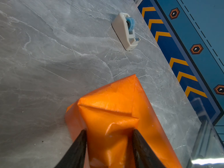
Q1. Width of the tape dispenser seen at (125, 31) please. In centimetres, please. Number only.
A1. 6.6

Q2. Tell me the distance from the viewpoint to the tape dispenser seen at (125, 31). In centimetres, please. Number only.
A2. 33.0

